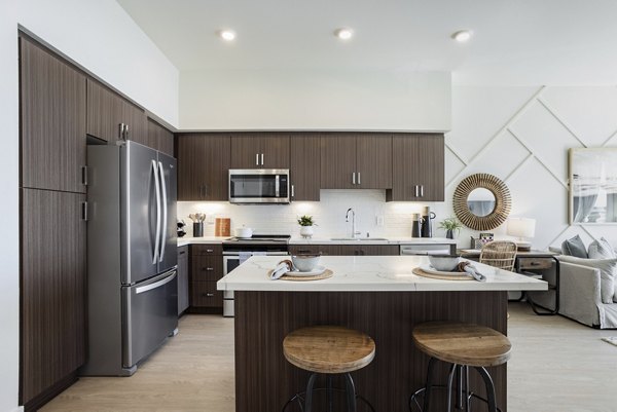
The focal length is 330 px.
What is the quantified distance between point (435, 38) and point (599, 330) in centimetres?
346

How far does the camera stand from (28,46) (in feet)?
6.33

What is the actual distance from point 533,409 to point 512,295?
276 centimetres

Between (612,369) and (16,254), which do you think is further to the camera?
(612,369)

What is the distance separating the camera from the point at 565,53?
3.67 m

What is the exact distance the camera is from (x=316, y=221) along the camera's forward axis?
178 inches

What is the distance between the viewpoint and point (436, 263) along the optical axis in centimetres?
171

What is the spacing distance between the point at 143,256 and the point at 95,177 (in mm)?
703

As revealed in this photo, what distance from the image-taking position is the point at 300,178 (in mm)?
4199

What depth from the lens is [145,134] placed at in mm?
3393

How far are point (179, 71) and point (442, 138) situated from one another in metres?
3.48

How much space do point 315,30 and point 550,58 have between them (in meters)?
2.80

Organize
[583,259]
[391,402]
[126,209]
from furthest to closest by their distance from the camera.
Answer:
[583,259] → [126,209] → [391,402]

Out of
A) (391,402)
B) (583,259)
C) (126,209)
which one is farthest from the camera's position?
(583,259)

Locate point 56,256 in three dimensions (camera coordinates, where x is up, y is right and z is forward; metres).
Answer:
(-0.33, -1.65, 2.13)

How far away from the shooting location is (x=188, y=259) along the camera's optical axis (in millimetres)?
3963

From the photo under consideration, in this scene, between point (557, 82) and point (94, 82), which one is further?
point (557, 82)

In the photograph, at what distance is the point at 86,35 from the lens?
2.42 meters

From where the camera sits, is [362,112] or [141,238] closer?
[141,238]

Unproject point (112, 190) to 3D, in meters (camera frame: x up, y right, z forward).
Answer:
(0.12, -1.48, 2.46)

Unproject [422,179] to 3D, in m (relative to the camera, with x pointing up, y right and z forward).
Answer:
(0.35, 1.48, 4.24)

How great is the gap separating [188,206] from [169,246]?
1.52 meters

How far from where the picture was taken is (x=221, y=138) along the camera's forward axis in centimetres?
422
